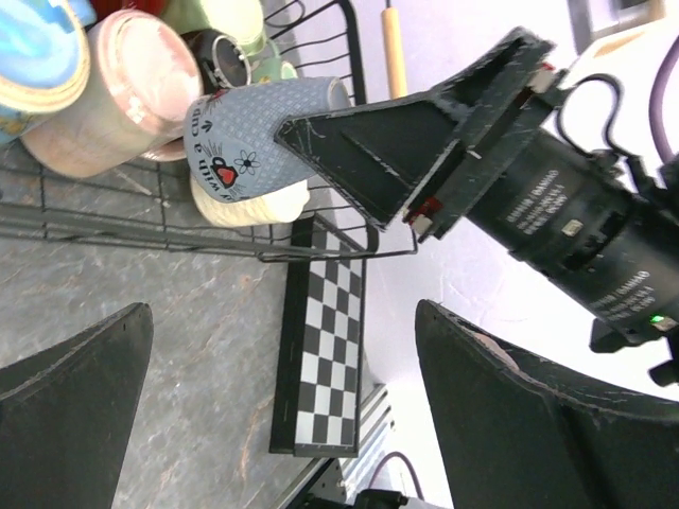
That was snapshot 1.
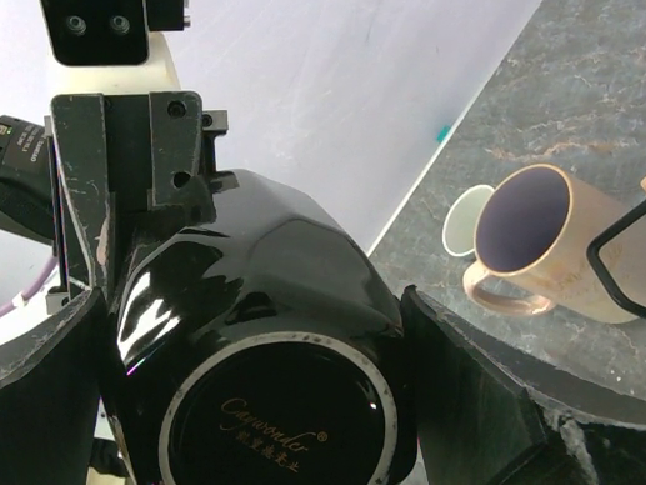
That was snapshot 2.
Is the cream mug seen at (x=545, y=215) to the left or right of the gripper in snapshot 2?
right

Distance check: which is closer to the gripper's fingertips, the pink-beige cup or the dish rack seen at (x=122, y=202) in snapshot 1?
the pink-beige cup

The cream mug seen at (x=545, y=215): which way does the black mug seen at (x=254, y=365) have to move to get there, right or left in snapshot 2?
right

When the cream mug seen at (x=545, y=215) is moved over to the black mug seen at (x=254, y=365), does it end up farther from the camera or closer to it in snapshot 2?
closer

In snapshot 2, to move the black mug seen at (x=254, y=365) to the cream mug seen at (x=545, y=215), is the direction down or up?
up

